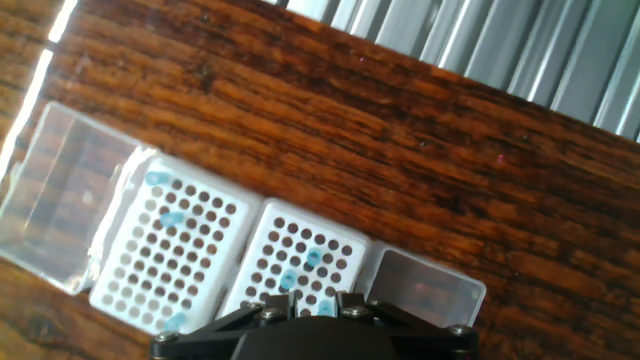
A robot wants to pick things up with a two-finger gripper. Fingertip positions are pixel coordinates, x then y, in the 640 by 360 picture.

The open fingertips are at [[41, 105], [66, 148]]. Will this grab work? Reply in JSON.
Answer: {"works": true}

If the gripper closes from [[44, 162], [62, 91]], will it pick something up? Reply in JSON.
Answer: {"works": false, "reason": "slips"}

